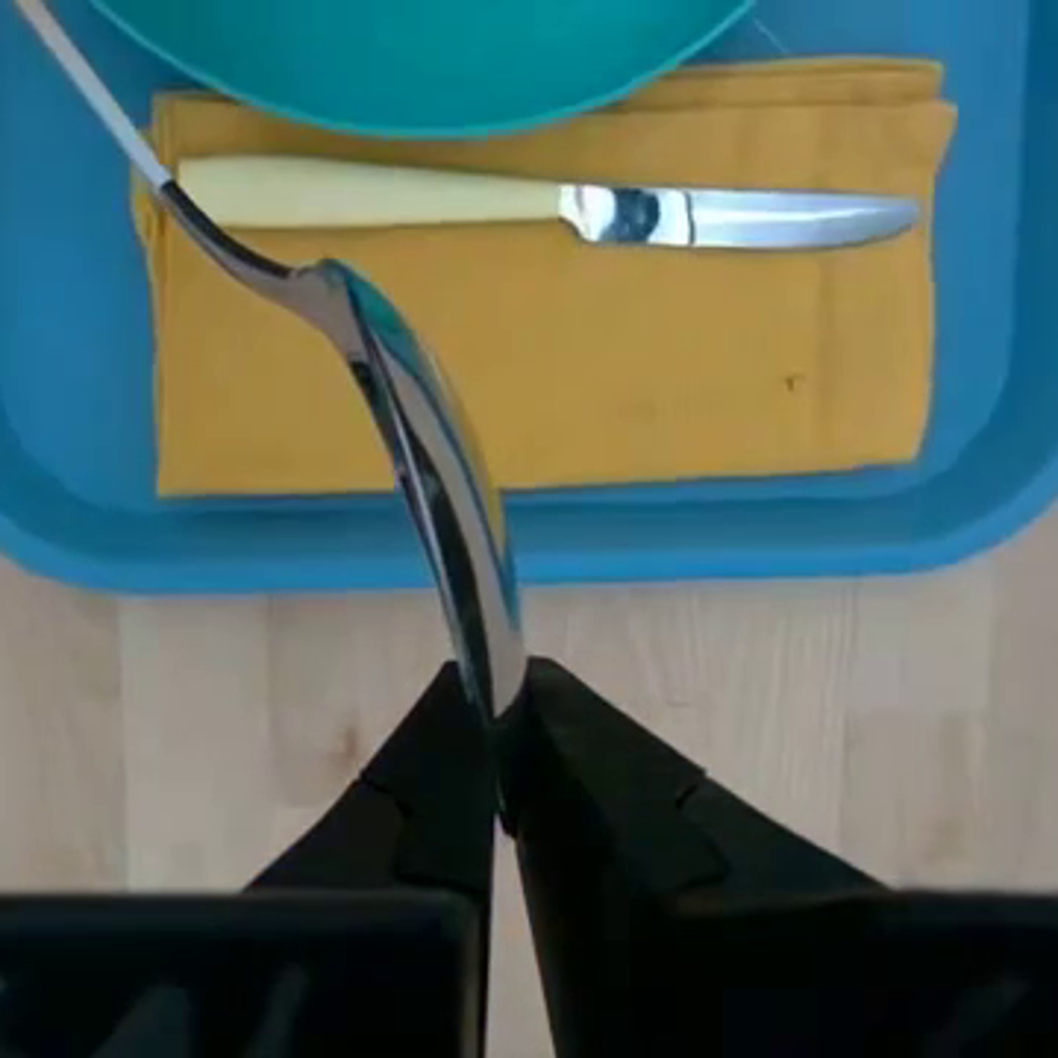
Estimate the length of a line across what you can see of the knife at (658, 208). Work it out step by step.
Real size ≈ 21.3 cm
Endpoints: (185, 188), (916, 220)
Size in pixels = √((916 - 185)² + (220 - 188)²) = 732 px
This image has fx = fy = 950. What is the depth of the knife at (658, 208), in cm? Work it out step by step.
Distance = focal length · real size / size in pixels = 950 · 21.3 / 732 = 27.6 cm
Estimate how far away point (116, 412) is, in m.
0.287
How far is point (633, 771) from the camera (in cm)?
7.6
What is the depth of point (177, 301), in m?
0.275
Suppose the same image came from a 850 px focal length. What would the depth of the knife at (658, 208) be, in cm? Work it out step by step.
Distance = focal length · real size / size in pixels = 850 · 21.3 / 732 = 24.7 cm
